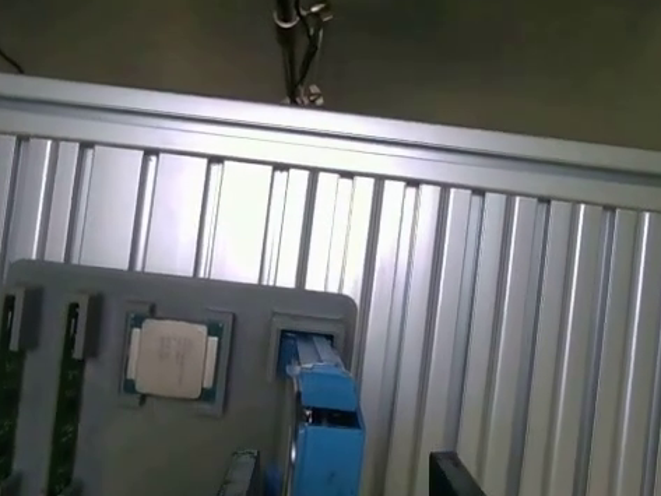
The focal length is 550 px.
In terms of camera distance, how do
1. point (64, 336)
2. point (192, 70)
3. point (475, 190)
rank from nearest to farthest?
point (64, 336) → point (475, 190) → point (192, 70)

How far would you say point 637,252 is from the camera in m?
0.341

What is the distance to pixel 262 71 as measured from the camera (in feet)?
3.845

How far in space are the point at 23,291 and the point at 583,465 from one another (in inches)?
13.24

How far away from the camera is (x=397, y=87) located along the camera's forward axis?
1.170 m

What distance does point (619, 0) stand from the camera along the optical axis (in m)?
1.228

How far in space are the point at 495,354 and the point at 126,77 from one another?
3.508 ft

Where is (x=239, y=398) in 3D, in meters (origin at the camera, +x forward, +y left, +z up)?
(0.312, 0.052, -0.086)

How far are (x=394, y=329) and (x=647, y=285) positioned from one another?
0.156m

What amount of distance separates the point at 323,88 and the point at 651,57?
0.719 m

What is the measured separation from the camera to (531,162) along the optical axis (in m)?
0.340

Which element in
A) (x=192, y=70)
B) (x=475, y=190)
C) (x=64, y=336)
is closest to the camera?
(x=64, y=336)

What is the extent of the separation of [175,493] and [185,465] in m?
0.017

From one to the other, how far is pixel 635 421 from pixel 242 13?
43.47 inches

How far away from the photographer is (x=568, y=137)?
3.933 ft

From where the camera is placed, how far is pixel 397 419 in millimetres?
326

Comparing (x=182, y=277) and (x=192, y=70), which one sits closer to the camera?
(x=182, y=277)

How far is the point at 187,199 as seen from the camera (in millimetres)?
326

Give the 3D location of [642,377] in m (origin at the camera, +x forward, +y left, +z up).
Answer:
(0.336, -0.186, -0.078)

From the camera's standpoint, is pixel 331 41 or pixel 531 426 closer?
pixel 531 426

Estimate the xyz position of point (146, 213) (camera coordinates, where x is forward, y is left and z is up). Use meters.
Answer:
(0.325, 0.111, 0.021)

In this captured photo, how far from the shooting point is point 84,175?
1.066 feet

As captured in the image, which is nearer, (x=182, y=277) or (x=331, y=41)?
(x=182, y=277)
